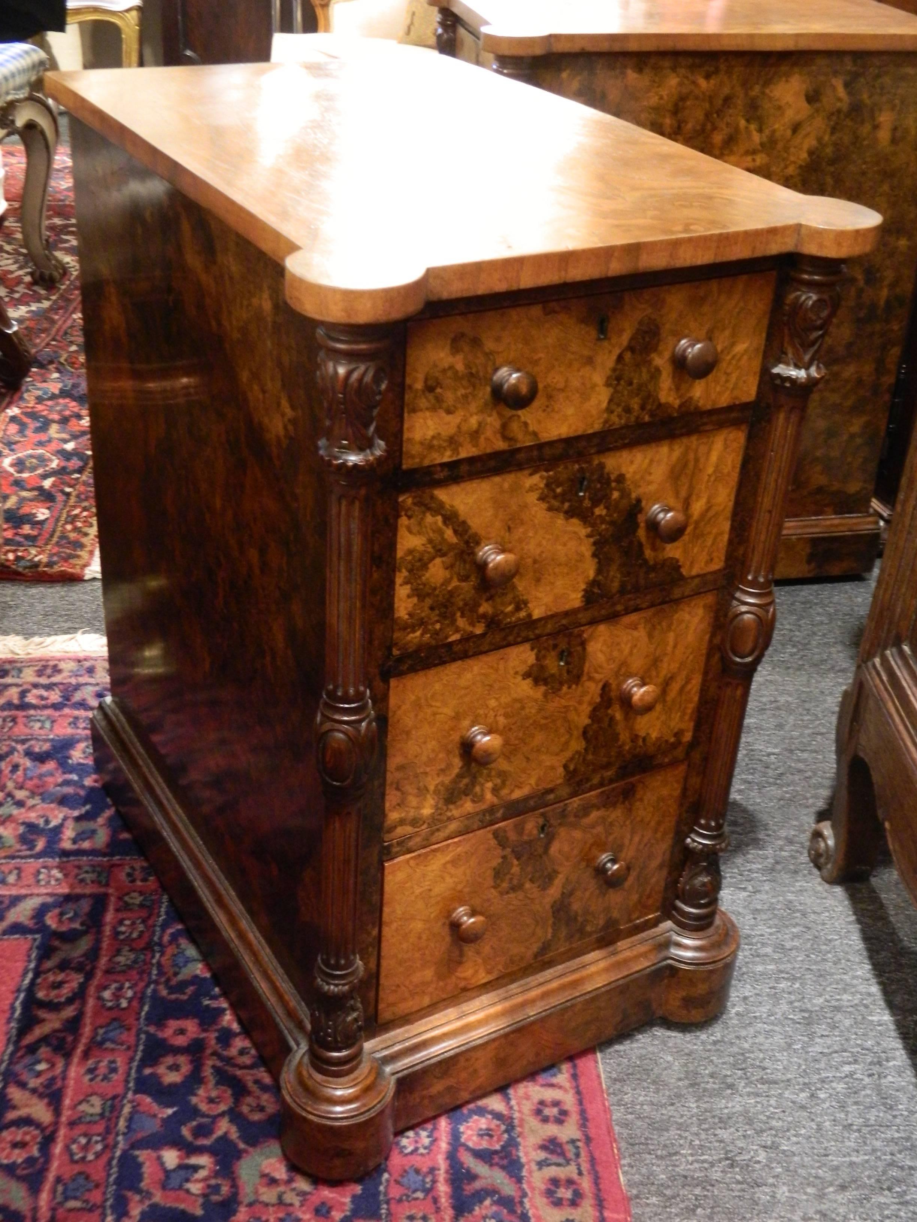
distance camera the bulbous wooden foot at (335, 1117)
Roughly is fine. Say it as you would aloud.
six feet
How far is the carved fluted column at (342, 759) from me, looking through this camera? Roughly is fine. Say it as you would aloud.
five feet
What's the depth of the wooden chest of drawers at (435, 554) in this frame? Roughly is fine. Say it as you would aloud.
five feet
distance camera the shaped wood top edge at (438, 197)
Roughly is fine. Say it as you would aloud.
five feet
Which is the more distant of the point at (408, 349) and the point at (784, 882)?
the point at (784, 882)
Looking at this photo, what's the depth of the point at (516, 741)? Roughly is fine. Say it as you would aloud.
six feet
What's the camera depth reading for the point at (468, 993)? Roughly is fine. Say it as you would aloud.
six feet
